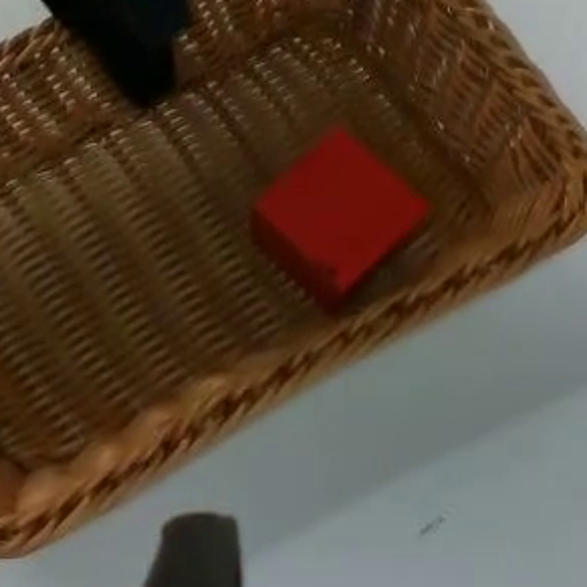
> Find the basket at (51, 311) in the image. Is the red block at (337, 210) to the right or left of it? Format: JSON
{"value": "right"}
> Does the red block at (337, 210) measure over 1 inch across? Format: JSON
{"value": true}
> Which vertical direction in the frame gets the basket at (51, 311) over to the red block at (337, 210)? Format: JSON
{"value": "up"}
